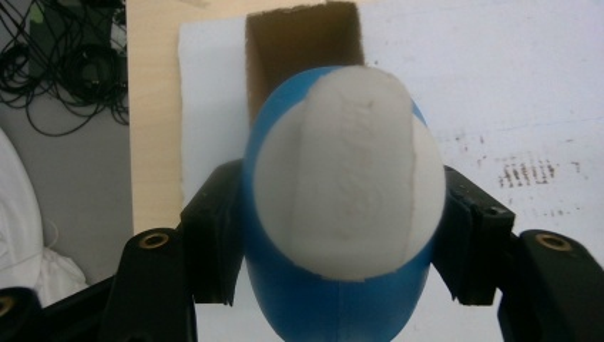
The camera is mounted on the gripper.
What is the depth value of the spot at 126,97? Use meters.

1.121 m

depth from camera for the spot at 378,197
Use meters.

0.064 m

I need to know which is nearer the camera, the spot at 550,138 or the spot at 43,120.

The spot at 550,138

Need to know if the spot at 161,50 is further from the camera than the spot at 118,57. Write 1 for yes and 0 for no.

0

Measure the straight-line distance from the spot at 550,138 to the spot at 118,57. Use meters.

1.297 m

